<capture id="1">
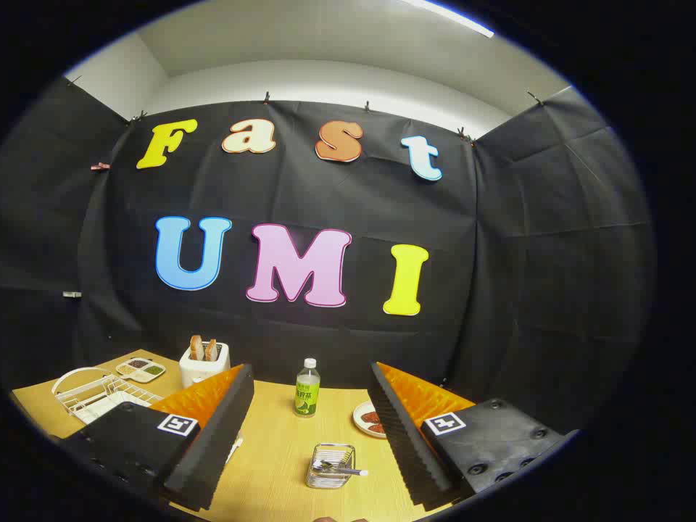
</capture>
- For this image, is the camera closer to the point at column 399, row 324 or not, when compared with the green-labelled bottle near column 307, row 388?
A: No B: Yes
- A
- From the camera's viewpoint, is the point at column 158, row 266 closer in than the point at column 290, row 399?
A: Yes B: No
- B
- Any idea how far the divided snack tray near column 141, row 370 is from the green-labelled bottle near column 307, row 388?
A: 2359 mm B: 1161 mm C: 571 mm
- C
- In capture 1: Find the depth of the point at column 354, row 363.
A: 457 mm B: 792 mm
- B
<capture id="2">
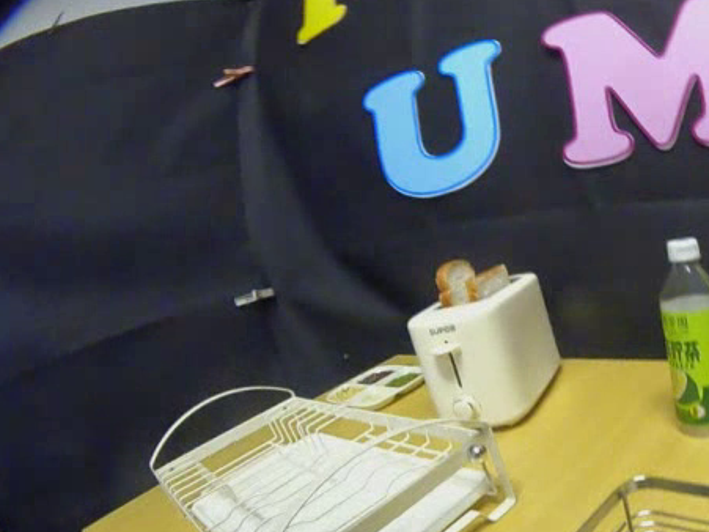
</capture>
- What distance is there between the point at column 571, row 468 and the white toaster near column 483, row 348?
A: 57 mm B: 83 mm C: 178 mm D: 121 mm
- C
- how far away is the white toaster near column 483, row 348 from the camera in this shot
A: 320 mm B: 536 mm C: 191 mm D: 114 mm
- B
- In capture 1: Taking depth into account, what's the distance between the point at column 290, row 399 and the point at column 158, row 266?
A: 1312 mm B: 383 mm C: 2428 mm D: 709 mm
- D
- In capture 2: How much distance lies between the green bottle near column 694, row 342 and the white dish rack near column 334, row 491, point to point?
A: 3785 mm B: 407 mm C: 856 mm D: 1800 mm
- B
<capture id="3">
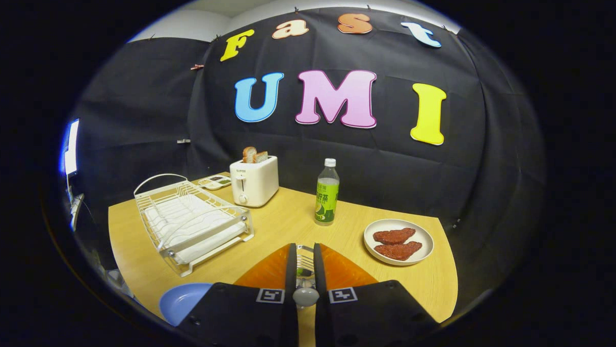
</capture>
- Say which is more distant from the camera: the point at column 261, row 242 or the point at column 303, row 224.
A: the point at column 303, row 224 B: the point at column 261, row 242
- A
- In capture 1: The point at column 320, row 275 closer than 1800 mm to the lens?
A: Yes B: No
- A
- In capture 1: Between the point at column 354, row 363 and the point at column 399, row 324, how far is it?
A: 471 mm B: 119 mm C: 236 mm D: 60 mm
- C
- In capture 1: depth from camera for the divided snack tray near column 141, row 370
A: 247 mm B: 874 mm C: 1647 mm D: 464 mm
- D
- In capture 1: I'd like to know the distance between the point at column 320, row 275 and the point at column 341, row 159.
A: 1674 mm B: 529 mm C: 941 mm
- B
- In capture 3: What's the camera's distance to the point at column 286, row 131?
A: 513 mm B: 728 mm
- B
